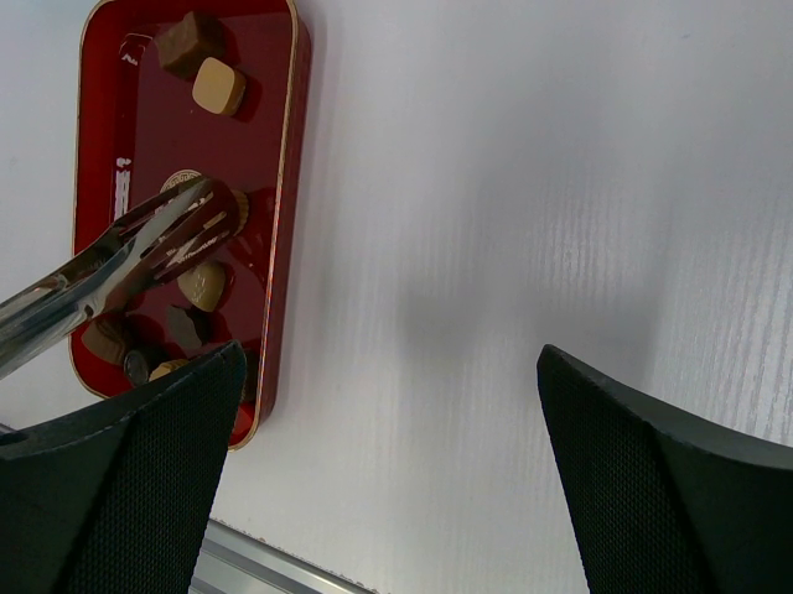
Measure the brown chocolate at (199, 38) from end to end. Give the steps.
Physical span ≈ 3.9 cm
Opposite edges: (162, 65), (220, 24)
Span in pixels = √((220 − 162)² + (65 − 24)²) = 71 px
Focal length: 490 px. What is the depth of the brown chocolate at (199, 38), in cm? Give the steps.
Depth = focal length × physical span ÷ span in pixels = 490 × 3.9 ÷ 71 = 26.9 cm
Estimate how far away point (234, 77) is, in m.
0.247
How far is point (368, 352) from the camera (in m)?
0.233
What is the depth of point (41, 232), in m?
0.358
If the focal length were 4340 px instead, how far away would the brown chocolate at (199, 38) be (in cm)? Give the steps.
Depth = focal length × physical span ÷ span in pixels = 4340 × 3.9 ÷ 71 = 238.4 cm
